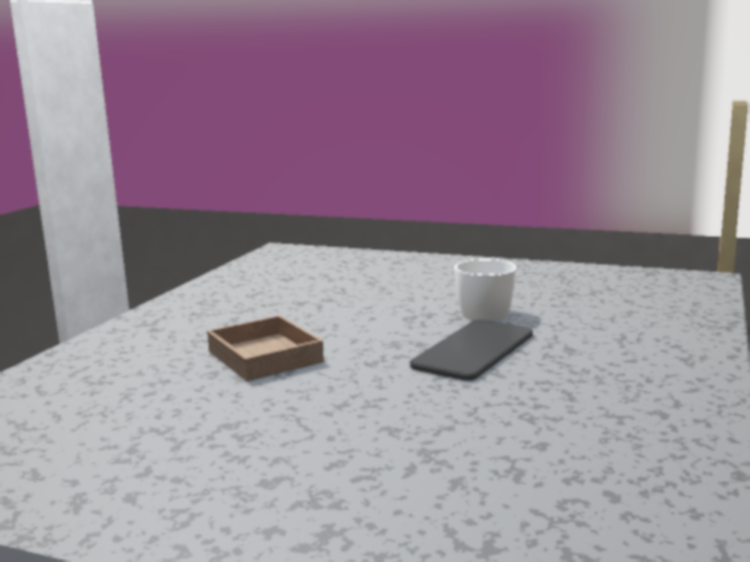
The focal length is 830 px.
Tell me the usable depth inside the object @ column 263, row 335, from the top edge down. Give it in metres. 0.02 m
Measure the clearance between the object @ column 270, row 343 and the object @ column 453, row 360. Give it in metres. 0.09 m
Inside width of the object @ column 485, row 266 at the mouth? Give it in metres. 0.07 m
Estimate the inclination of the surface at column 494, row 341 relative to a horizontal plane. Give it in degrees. 0 deg
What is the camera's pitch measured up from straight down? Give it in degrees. 74 deg
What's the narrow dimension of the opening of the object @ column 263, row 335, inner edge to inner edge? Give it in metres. 0.08 m
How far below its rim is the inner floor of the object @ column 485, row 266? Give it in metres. 0.05 m
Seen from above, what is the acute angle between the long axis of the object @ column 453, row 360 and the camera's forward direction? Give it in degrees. 34 deg
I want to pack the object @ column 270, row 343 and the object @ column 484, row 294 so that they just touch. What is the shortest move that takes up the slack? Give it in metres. 0.20 m
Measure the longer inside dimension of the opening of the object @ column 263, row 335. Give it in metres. 0.10 m
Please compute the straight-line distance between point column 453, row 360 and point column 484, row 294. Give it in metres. 0.14 m
